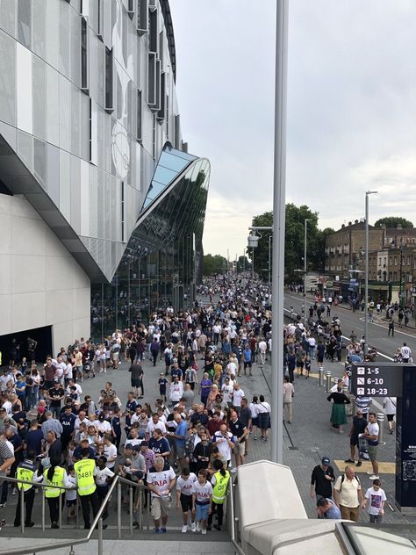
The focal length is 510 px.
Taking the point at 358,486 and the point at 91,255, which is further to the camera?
the point at 91,255

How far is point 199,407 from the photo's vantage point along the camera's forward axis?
1134cm

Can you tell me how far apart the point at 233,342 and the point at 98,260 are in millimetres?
7573

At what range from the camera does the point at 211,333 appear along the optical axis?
28422 millimetres

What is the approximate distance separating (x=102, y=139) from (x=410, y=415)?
65.4 feet

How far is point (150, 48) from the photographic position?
34719 millimetres

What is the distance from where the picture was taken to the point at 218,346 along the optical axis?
27.1 m

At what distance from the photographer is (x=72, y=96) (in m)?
21.5

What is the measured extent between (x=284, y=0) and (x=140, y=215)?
971 inches

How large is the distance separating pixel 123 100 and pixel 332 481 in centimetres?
2465

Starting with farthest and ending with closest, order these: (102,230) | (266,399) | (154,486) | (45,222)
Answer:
(102,230) → (45,222) → (266,399) → (154,486)

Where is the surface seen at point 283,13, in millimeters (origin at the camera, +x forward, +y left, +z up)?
(8195, -1229, 4270)

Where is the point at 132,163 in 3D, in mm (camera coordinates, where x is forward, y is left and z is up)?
(30375, 4555, 6820)

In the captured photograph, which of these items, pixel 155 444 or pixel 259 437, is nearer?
pixel 155 444

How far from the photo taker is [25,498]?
8359 mm

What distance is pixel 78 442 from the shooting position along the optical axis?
9.75 m

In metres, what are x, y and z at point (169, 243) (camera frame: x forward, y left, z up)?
(39.59, 2.99, 2.64)

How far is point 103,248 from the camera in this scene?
25.0 metres

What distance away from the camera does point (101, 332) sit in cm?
2700

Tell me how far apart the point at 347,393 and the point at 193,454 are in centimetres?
970

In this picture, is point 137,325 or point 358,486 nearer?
point 358,486

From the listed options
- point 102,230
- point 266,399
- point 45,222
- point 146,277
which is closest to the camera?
point 266,399

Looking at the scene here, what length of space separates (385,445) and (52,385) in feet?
32.9
